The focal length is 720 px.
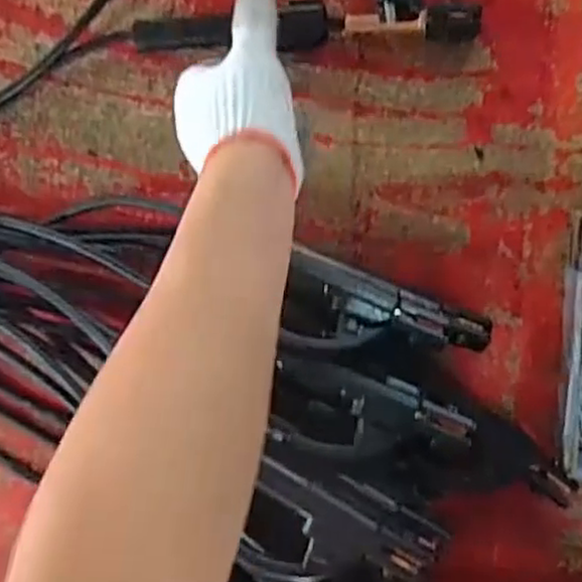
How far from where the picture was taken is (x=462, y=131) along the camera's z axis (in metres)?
0.56

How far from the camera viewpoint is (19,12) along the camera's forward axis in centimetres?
60.6

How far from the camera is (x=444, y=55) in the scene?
1.801 ft

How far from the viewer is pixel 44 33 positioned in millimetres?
606

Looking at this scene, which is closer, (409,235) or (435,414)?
(435,414)

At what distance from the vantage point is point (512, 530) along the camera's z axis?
59.4cm

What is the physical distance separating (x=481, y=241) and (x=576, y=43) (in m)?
0.17

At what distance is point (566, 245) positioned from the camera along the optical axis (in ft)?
1.84

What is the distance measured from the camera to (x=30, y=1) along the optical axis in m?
0.60

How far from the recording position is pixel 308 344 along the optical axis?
0.53 metres

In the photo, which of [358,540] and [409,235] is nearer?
[358,540]

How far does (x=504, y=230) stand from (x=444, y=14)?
177 mm

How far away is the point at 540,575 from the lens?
0.59 m

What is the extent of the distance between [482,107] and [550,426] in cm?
26.5

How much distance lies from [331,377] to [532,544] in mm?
228

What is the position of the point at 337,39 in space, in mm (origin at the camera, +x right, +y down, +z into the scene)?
(38, -205, 566)

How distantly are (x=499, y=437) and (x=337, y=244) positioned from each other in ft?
0.68

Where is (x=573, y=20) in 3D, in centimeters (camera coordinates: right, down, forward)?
(22.1, -21.2, 53.5)

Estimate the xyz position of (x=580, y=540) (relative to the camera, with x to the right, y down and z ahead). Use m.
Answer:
(0.239, 0.204, 0.597)

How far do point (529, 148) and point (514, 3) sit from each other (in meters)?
0.11
